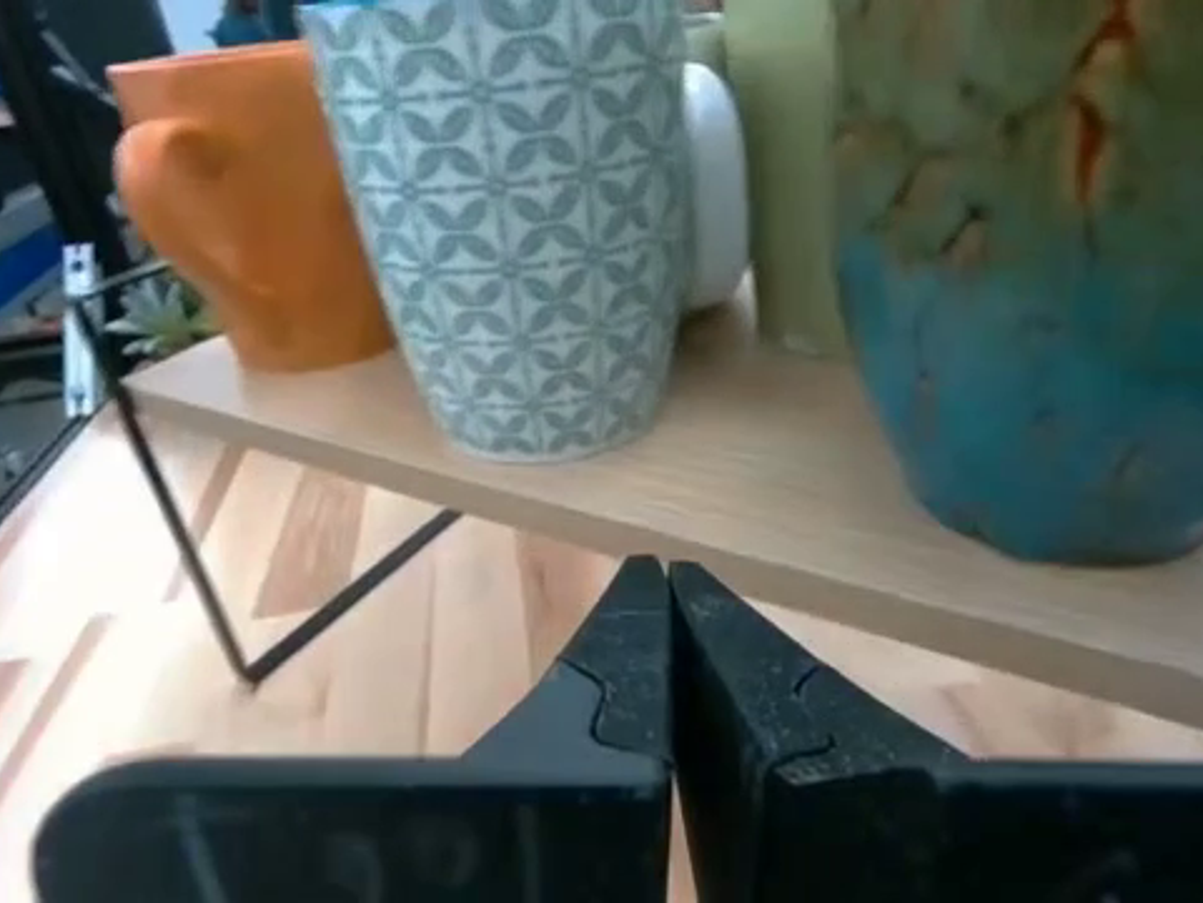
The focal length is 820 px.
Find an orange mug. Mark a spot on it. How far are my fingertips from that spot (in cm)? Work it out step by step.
Where the fingertips would meet: at (663, 595), depth: about 10.9 cm
Orange mug: at (231, 189), depth: about 21.2 cm
Forward = object depth - fingertip depth = 21.2 - 10.9 = 10.3 cm
Right of the fingertips: about -10.3 cm
Down from the fingertips: about -8.9 cm
Distance = sqrt(forward^2 + right^2 + down^2) = sqrt(10.3^2 + (-10.3)^2 + (-8.9)^2) = 17.1 cm
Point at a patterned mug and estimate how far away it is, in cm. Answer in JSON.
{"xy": [505, 111], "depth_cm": 14.3}
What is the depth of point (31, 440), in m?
0.611
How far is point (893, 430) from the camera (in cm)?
14.6
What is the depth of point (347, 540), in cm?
44.6
